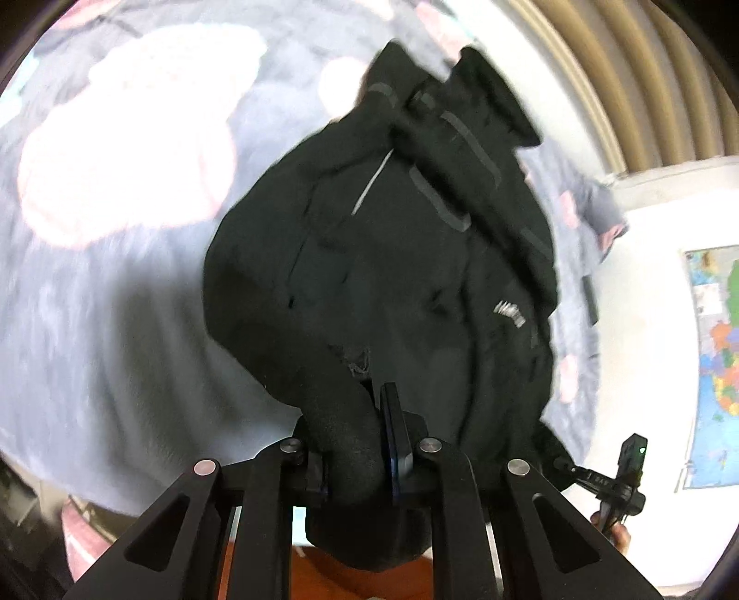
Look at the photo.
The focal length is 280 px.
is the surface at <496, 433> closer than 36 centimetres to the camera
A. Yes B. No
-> A. Yes
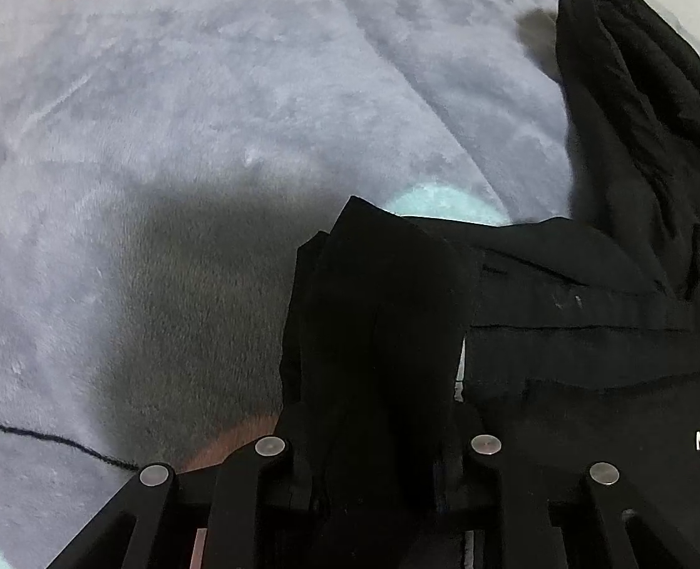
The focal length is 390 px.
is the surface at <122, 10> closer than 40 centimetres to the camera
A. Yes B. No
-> A. Yes
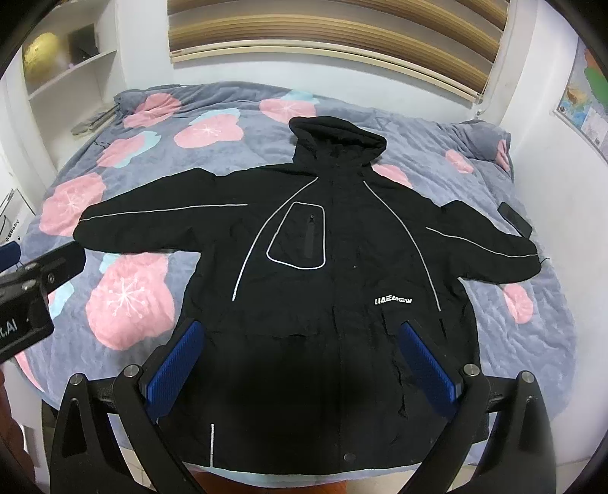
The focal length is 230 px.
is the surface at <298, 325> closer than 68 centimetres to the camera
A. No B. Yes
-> B. Yes
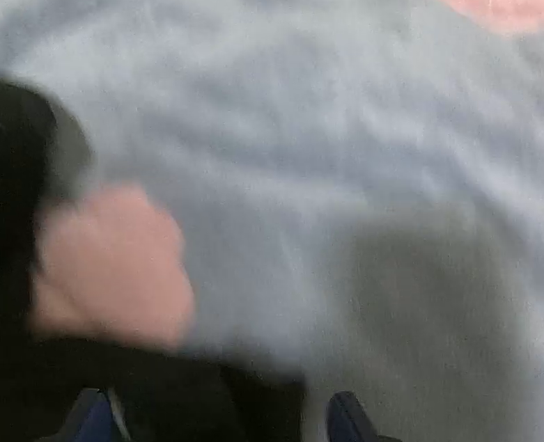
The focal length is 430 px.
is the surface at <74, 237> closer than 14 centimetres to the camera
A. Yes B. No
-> B. No
